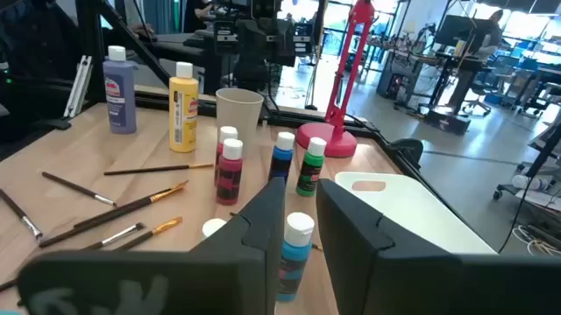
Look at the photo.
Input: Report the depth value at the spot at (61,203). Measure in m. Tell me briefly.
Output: Roughly 0.37 m.
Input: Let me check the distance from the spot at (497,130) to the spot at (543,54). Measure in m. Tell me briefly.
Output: About 1.73 m apart.
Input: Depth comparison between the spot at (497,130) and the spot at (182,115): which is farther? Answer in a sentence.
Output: That would be the spot at (497,130).
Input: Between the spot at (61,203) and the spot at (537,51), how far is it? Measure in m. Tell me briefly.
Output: Around 6.71 m.
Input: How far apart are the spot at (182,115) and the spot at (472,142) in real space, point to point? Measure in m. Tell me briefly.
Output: Looks like 4.23 m.
